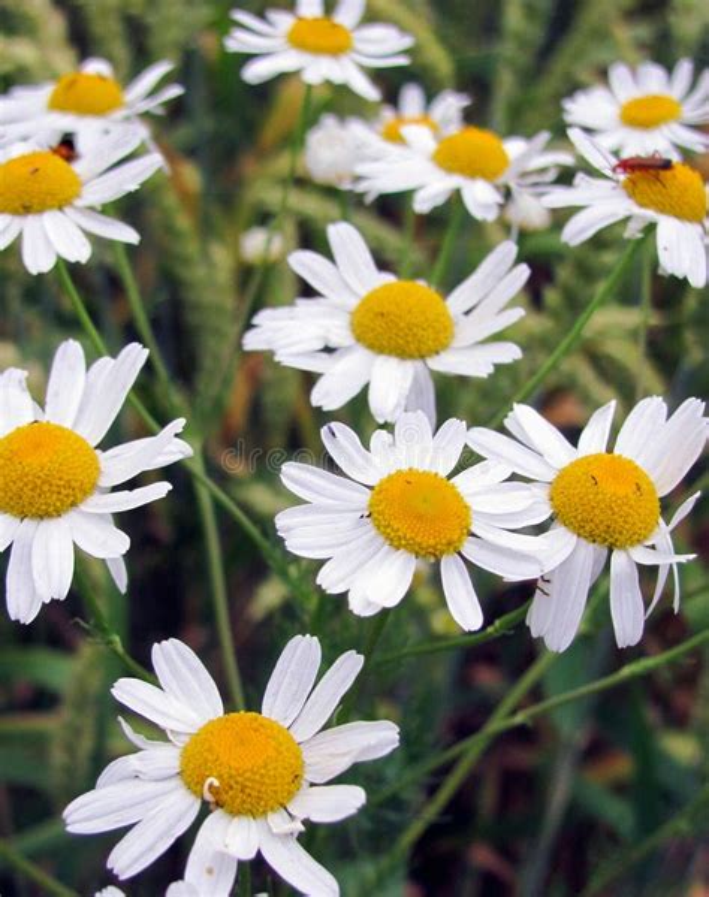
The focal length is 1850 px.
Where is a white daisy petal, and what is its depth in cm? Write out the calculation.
Pixel: (625, 600)
Edge pixels: (620, 550), (630, 645)
Span in pixels = sqrt((630 - 620)^2 + (645 - 550)^2) = 96 px
True span ≈ 1.1 cm
Depth = focal length * true span / span in pixels = 1850 * 1.1 / 96 = 21.2 cm
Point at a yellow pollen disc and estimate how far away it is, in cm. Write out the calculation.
Pixel: (243, 764)
Edge pixels: (181, 754), (302, 773)
Span in pixels = sqrt((302 - 181)^2 + (773 - 754)^2) = 122 px
True span ≈ 1.3 cm
Depth = focal length * true span / span in pixels = 1850 * 1.3 / 122 = 19.7 cm
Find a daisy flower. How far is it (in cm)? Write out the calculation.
Pixel: (232, 770)
Edge pixels: (68, 827), (391, 722)
Span in pixels = sqrt((391 - 68)^2 + (827 - 722)^2) = 340 px
True span ≈ 3.7 cm
Depth = focal length * true span / span in pixels = 1850 * 3.7 / 340 = 20.1 cm
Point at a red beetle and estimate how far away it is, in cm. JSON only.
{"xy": [642, 165], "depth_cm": 25.7}
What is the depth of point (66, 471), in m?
0.22
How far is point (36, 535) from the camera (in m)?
0.22
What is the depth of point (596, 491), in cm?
22.0
